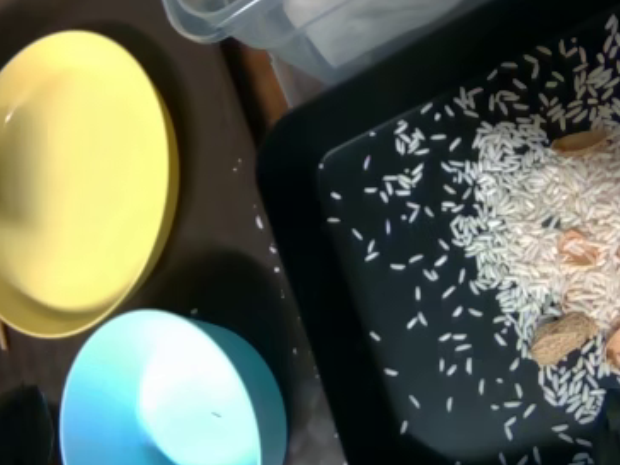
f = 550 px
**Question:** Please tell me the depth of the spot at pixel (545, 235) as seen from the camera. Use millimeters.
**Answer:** 221 millimeters.

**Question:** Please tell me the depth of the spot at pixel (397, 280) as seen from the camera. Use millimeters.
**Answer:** 251 millimeters.

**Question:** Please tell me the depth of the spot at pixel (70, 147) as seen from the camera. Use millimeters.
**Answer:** 348 millimeters.

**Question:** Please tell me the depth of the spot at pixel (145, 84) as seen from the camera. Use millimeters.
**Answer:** 319 millimeters.

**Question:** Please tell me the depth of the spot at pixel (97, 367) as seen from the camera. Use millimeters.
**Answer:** 275 millimeters.

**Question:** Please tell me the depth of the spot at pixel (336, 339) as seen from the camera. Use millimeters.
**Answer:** 244 millimeters.

